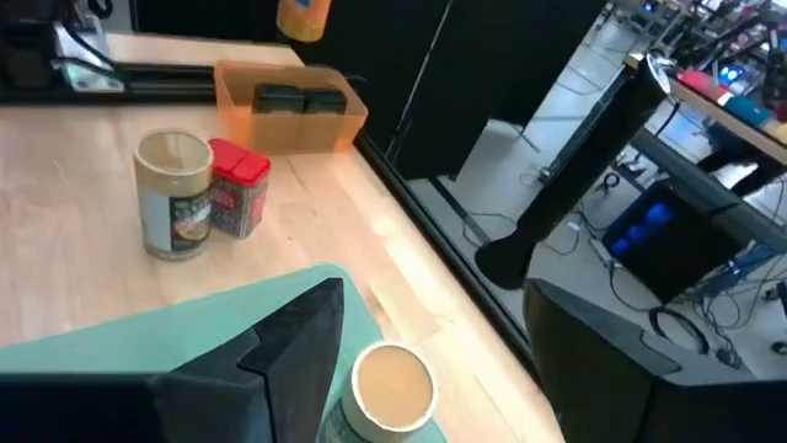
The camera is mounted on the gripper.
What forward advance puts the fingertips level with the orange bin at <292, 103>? 419 mm
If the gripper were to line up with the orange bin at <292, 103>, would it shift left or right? left
